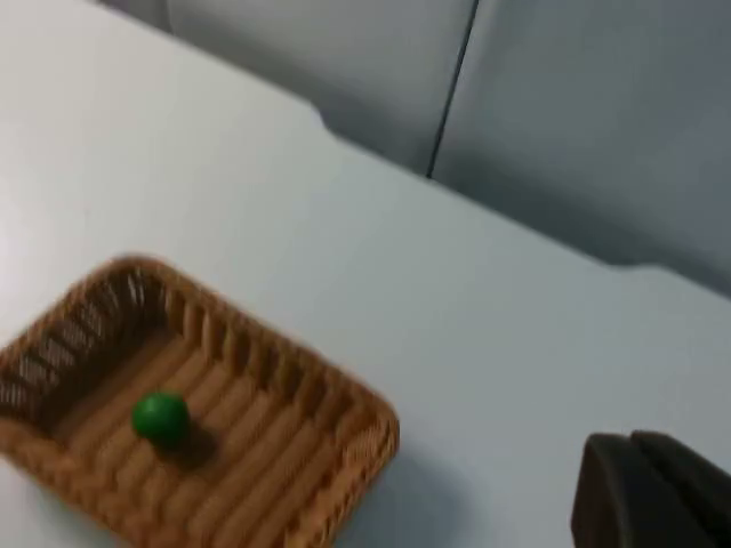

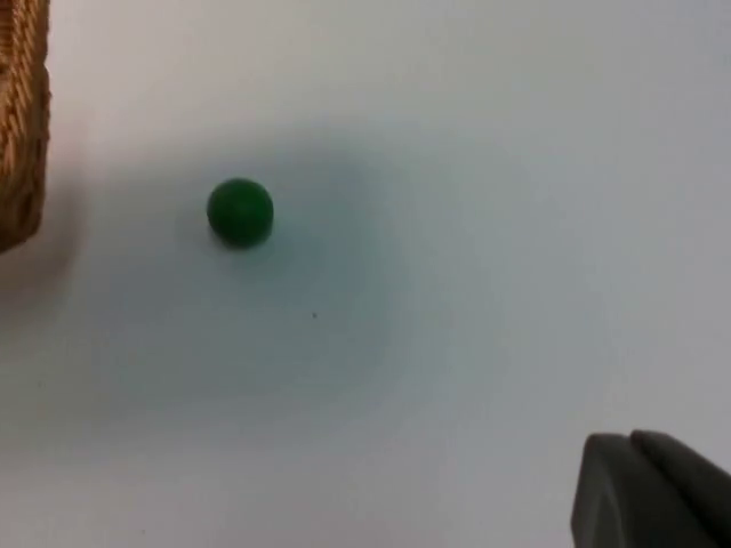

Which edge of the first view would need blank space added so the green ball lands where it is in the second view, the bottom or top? bottom
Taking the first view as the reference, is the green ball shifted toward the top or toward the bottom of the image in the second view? toward the top
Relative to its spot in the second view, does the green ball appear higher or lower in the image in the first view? lower
